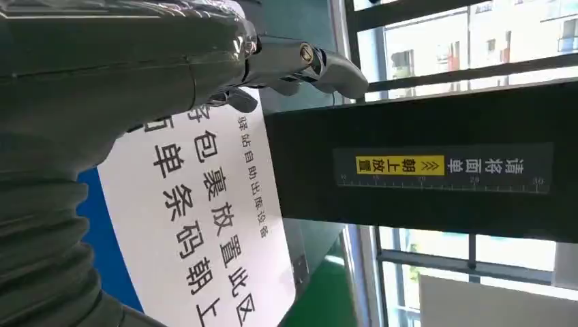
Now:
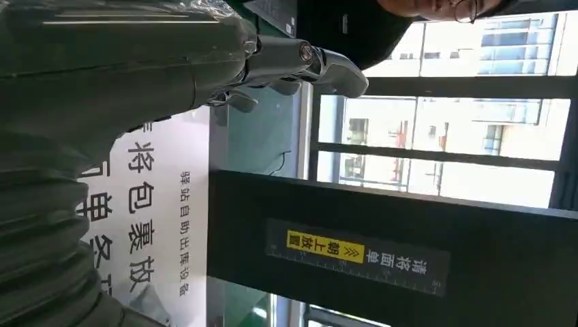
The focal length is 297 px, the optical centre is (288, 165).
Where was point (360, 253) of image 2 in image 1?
[440, 165]
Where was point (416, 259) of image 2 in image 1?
[509, 158]
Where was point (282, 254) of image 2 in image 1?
[354, 182]
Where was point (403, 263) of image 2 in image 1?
[493, 166]
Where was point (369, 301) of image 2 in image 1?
[457, 213]
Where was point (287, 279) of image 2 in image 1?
[364, 207]
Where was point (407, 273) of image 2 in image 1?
[499, 176]
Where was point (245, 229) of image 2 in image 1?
[311, 165]
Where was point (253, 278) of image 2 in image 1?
[328, 212]
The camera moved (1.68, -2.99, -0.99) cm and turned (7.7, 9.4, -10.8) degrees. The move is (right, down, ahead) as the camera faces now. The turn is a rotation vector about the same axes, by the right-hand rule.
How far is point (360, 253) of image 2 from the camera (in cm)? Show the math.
In image 1: (440, 165)
Lens distortion: small
With the camera's turn undone = (440, 165) rotated by (-7.7, -9.4, 10.8) degrees = (379, 226)
Parallax in y = 226 − 253 = -27 px
Pixels from centre = 226 − 165 = 61 px
Depth = (focal length × move down − pixels from centre × move ahead) ÷ parallax = (297 × (-2.99) − 61 × (-0.99)) ÷ (-27) = (-888.03 − (-60.39)) ÷ (-27) = -827.64 ÷ (-27) = 30.7 cm
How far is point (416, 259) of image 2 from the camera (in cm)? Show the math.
In image 1: (509, 158)
Lens distortion: small
With the camera's turn undone = (509, 158) rotated by (-7.7, -9.4, 10.8) degrees = (438, 230)
Parallax in y = 230 − 259 = -29 px
Pixels from centre = 230 − 165 = 65 px
Depth = (focal length × move down − pixels from centre × move ahead) ÷ parallax = (297 × (-2.99) − 65 × (-0.99)) ÷ (-29) = (-888.03 − (-64.35)) ÷ (-29) = -823.68 ÷ (-29) = 28.4 cm
